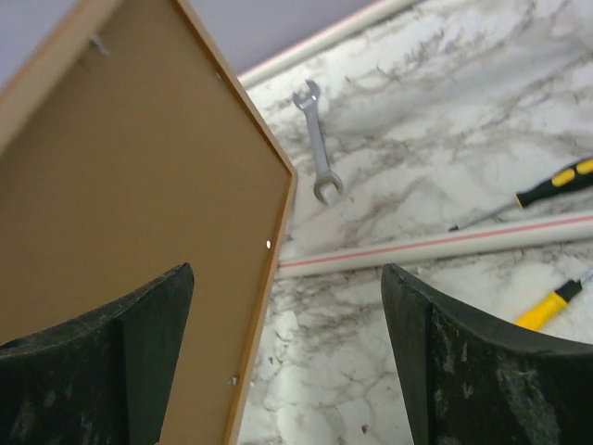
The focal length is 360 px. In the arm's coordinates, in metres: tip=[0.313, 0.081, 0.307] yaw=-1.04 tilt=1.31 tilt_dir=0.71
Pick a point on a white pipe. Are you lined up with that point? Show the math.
White pipe: pixel (573, 226)
Spot straight below the gripper: (458, 331)
Offset right in the image ≈ 0.118 m
Offset up in the image ≈ 0.080 m
Image right, in the arm's axes = (cos(yaw), sin(yaw)) = (cos(-1.04), sin(-1.04)) = (0.506, -0.862)
Image up, in the arm's axes = (-sin(yaw), cos(yaw)) = (0.862, 0.506)
Move = offset right × image right + offset up × image up = 0.118 × (0.506, -0.862) + 0.080 × (0.862, 0.506) = (0.129, -0.061) m
Goal = tip + move = (0.313, 0.081) + (0.129, -0.061) = (0.442, 0.020) m
Length of the move = √(0.129² + (-0.061)²) = 0.143 m
Lined up (within 0.02 m)? 0.143 ≥ 0.02, so no
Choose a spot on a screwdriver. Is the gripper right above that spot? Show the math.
Screwdriver: pixel (575, 176)
Spot straight below the gripper: (458, 331)
Offset right in the image ≈ 0.132 m
Offset up in the image ≈ 0.128 m
Image right, in the arm's axes = (cos(yaw), sin(yaw)) = (cos(-1.04), sin(-1.04)) = (0.506, -0.862)
Image up, in the arm's axes = (-sin(yaw), cos(yaw)) = (0.862, 0.506)
Move = offset right × image right + offset up × image up = 0.132 × (0.506, -0.862) + 0.128 × (0.862, 0.506) = (0.177, -0.049) m
Goal = tip + move = (0.313, 0.081) + (0.177, -0.049) = (0.490, 0.032) m
Length of the move = √(0.177² + (-0.049)²) = 0.184 m
Lined up (within 0.02 m)? 0.184 ≥ 0.02, so no
